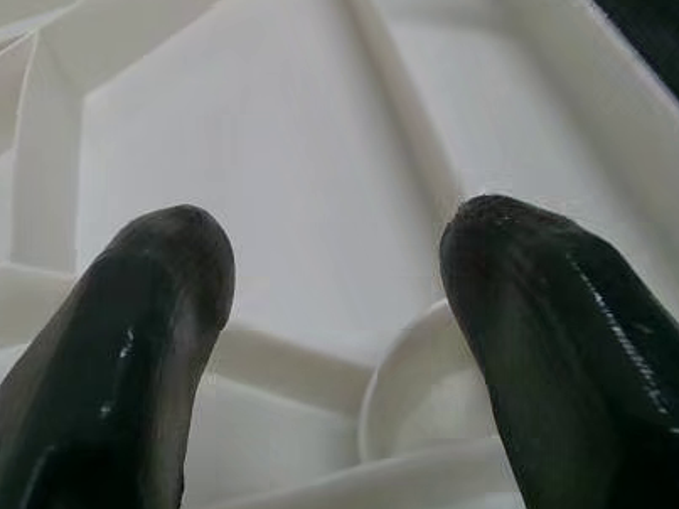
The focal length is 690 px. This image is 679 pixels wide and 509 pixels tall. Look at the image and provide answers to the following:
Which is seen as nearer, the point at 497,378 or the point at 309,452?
the point at 497,378

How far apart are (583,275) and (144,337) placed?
43 millimetres

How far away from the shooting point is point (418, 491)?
111 mm

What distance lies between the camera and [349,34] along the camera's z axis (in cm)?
19.8

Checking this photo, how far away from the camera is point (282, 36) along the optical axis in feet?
0.669

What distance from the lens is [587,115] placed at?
156 mm

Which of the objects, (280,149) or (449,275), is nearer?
(449,275)

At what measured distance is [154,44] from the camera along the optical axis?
0.213m

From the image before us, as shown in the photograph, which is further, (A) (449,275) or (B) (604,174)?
(B) (604,174)

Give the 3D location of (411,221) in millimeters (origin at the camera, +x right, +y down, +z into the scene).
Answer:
(16, -7, 154)

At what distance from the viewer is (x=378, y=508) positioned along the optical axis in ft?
0.366

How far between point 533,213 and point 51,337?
5.6cm

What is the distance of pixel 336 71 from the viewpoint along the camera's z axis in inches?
7.49

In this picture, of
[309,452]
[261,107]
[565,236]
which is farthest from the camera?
[261,107]

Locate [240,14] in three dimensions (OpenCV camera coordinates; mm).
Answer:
(-32, -77, 214)

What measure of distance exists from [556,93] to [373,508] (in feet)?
0.340

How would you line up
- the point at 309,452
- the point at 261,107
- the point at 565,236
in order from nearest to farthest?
1. the point at 565,236
2. the point at 309,452
3. the point at 261,107

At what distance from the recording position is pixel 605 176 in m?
0.147

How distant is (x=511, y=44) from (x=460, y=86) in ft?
0.066

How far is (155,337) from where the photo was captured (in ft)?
0.214

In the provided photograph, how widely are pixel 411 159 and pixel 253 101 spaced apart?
0.173ft

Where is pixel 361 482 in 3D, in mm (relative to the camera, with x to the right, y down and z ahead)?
(3, 35, 111)
